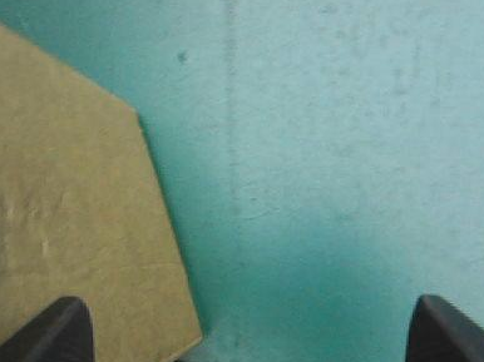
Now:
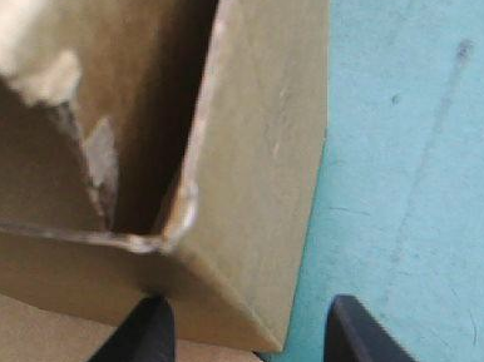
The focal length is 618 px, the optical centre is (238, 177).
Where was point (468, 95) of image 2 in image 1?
[248, 29]
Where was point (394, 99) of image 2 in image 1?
[182, 57]
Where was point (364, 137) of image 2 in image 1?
[167, 106]
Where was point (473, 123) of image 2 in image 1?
[261, 54]
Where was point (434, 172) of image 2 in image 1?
[242, 115]
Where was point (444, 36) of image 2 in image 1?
out of view
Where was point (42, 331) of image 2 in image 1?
out of view
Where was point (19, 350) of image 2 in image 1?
out of view
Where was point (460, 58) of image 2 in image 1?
out of view
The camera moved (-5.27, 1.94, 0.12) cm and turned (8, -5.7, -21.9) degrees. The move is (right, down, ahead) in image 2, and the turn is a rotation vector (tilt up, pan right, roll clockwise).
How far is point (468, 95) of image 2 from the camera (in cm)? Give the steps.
In image 1: (248, 29)
Lens distortion: small
Without the rotation = (248, 29) rotated by (-8, 5.7, 21.9) degrees = (345, 141)
Parallax in x = 345 - 468 = -123 px
Pixels from centre = 345 - 238 = 107 px
Depth = (focal length * move right - pixels from centre * move ahead) / parallax = (618 * (-5.27) - 107 * 0.12) / (-123) = (-3256.86 - 12.84) / (-123) = -3269.7 / (-123) = 26.6 cm
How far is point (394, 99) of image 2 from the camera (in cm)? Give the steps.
In image 1: (182, 57)
Lens distortion: small
Without the rotation = (182, 57) rotated by (-8, 5.7, 21.9) degrees = (274, 142)
Parallax in x = 274 - 394 = -120 px
Pixels from centre = 274 - 238 = 36 px
Depth = (focal length * move right - pixels from centre * move ahead) / parallax = (618 * (-5.27) - 36 * 0.12) / (-120) = (-3256.86 - 4.32) / (-120) = -3261.18 / (-120) = 27.2 cm
